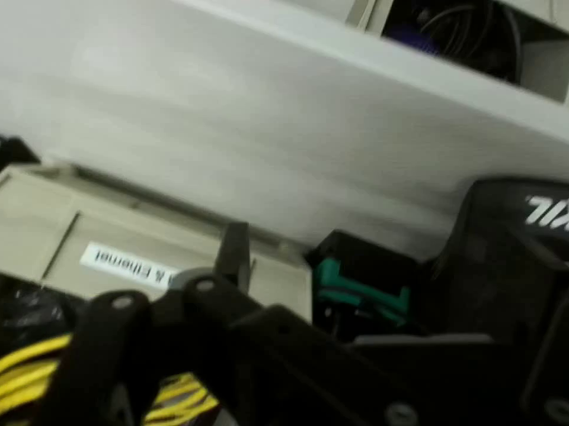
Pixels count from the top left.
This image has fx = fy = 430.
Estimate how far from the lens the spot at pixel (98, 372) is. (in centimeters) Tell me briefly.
From the viewpoint of this photo, the spot at pixel (98, 372) is 8.4 centimeters away.

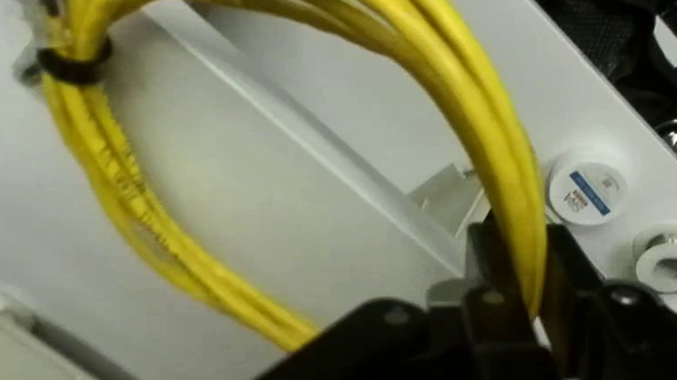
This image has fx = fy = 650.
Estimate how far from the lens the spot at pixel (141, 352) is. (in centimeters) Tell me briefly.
From the viewpoint of this photo, the spot at pixel (141, 352) is 29.7 centimeters away.

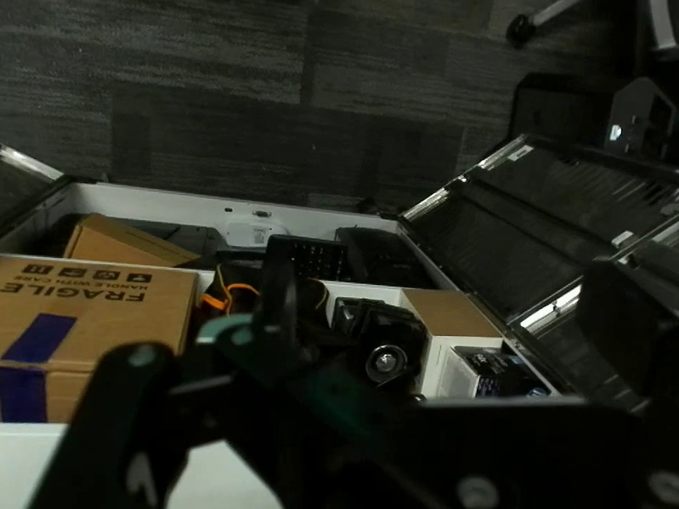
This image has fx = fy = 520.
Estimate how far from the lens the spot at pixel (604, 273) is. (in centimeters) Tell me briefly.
From the viewpoint of this photo, the spot at pixel (604, 273) is 14.7 centimeters away.

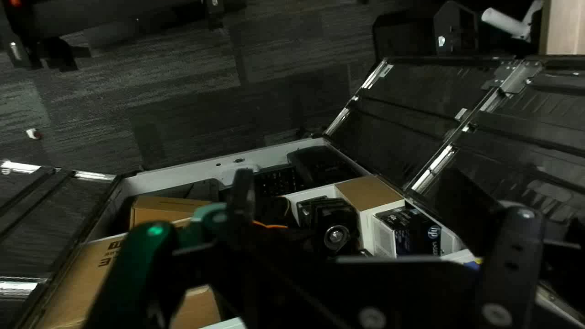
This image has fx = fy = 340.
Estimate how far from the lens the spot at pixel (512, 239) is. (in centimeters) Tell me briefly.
From the viewpoint of this photo, the spot at pixel (512, 239) is 9.6 centimeters away.

